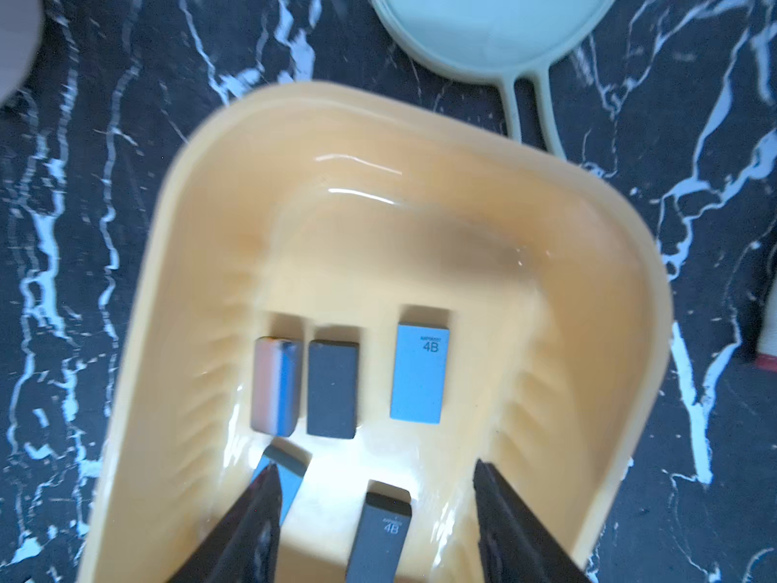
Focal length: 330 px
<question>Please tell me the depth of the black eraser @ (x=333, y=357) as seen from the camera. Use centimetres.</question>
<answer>~16.0 centimeters</answer>
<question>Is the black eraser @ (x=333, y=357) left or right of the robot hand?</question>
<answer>Left</answer>
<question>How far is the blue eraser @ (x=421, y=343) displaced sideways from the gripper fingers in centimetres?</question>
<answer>Right: 1.8 centimeters</answer>
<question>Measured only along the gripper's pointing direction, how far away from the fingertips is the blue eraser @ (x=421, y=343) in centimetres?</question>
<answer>~6.7 centimeters</answer>
